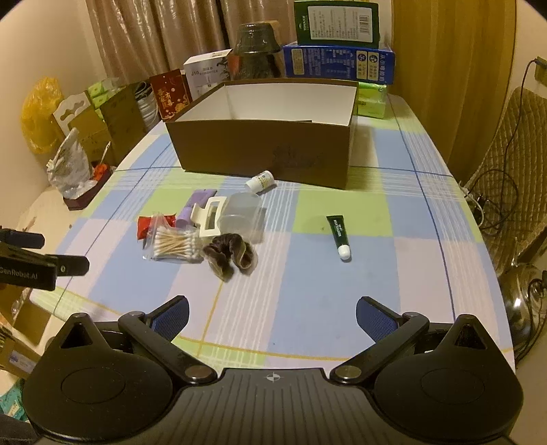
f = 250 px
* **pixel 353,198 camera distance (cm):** 40
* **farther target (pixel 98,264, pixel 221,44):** pixel 221,44
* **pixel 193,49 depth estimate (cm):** 128
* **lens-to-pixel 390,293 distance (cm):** 28
